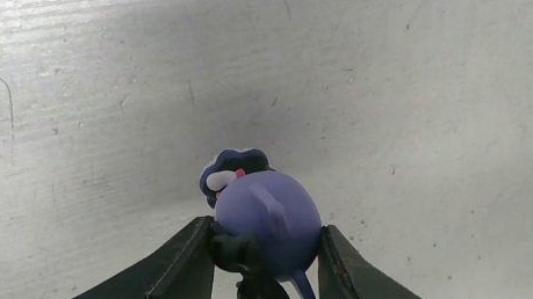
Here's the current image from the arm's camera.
does the purple figurine at (266, 212) fall within 2 inches of gripper tips
Format: JSON
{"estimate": true}
